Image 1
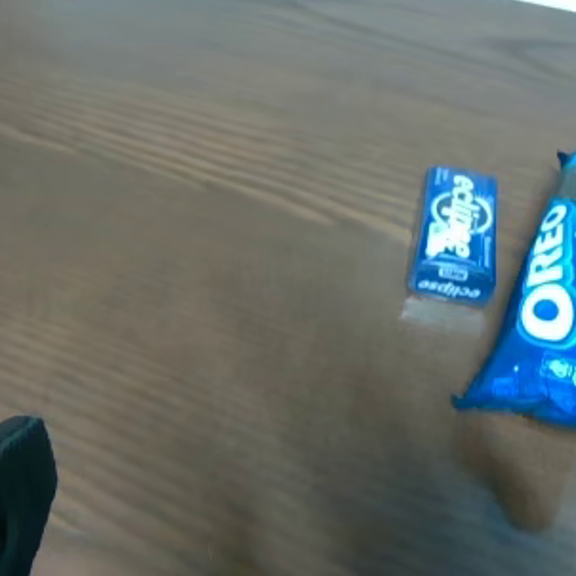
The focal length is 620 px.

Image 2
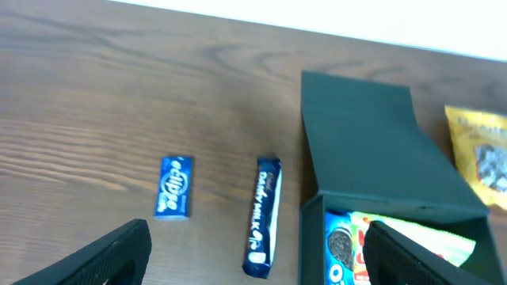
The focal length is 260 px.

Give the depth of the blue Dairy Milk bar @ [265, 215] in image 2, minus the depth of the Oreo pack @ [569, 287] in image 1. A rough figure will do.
2 in.
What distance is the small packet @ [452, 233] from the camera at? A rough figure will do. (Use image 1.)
~12 in.
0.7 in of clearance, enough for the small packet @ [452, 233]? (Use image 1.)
No.
